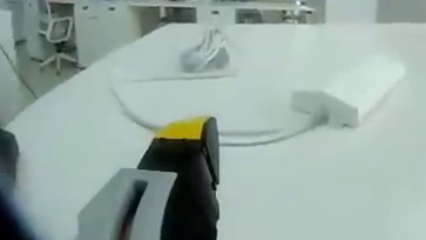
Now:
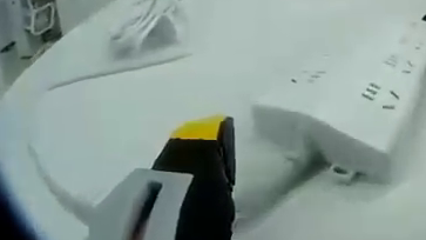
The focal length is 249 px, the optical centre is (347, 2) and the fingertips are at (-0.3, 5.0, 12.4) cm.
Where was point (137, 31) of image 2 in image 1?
[204, 56]
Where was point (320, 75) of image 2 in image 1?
[341, 90]
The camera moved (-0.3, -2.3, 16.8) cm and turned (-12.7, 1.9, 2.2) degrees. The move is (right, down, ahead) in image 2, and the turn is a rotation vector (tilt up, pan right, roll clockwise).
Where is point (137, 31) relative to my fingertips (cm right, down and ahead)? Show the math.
Same point in image 1: (204, 56)
Lens distortion: too large to triangulate
Estimated depth ≈ 21.5 cm
Right of the camera ≈ -24.8 cm
Down from the camera ≈ 3.4 cm
Offset = (right, down, depth) - fingertips = (-24.8, 3.4, 21.5) - (-0.3, 5.0, 12.4) = (-24.5, -1.6, 9.1) cm
Between the fingers? no
